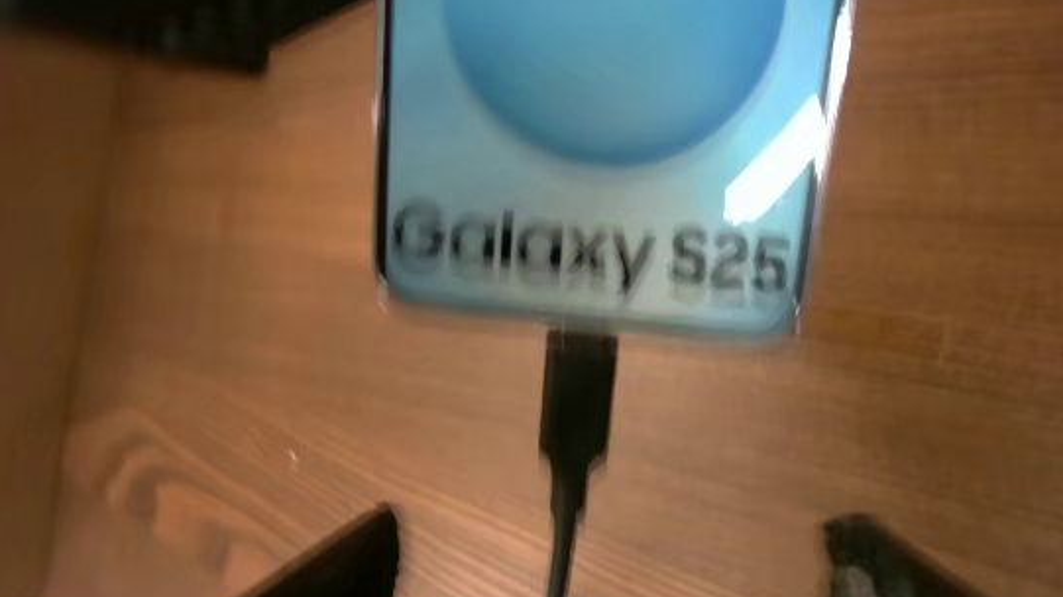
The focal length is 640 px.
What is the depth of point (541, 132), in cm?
10.1
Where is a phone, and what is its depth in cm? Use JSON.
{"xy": [614, 87], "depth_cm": 9.9}
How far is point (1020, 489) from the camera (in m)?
0.241
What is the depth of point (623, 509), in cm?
32.7
